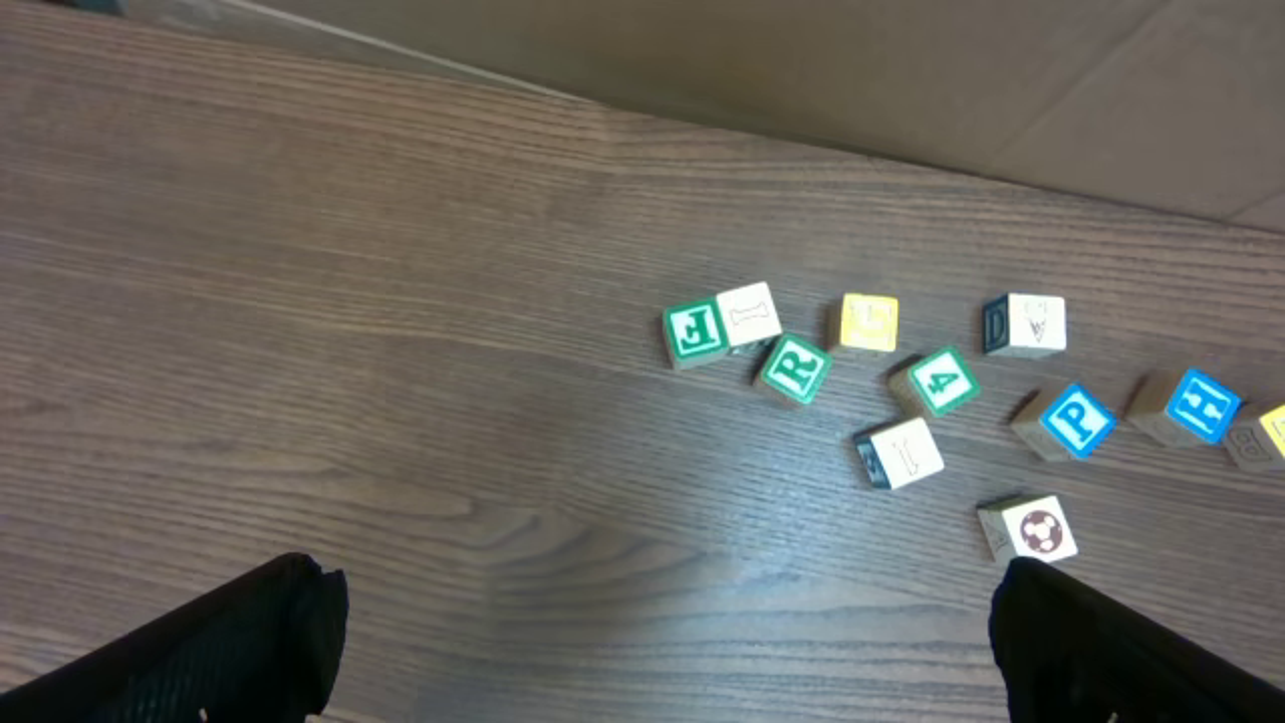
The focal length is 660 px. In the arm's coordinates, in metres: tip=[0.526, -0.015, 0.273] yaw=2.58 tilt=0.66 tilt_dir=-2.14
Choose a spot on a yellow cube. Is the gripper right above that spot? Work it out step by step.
Yellow cube: at (864, 330)
Going straight down, the gripper lands at: (636, 525)
Offset right in the picture: about 0.122 m
Offset up in the picture: about 0.105 m
Picture right, in the arm's axes = (cos(yaw), sin(yaw)) = (cos(2.58), sin(2.58)) = (-0.846, 0.533)
Picture up, in the arm's axes = (-sin(yaw), cos(yaw)) = (-0.533, -0.846)
Move = offset right * picture right + offset up * picture up = 0.122 * (-0.846, 0.533) + 0.105 * (-0.533, -0.846) = (-0.159, -0.024) m
Target = tip + move = (0.526, -0.015) + (-0.159, -0.024) = (0.367, -0.039) m
Length of the move = sqrt((-0.159)^2 + (-0.024)^2) = 0.161 m
Lined up (within 0.02 m)? 0.161 >= 0.02, so no
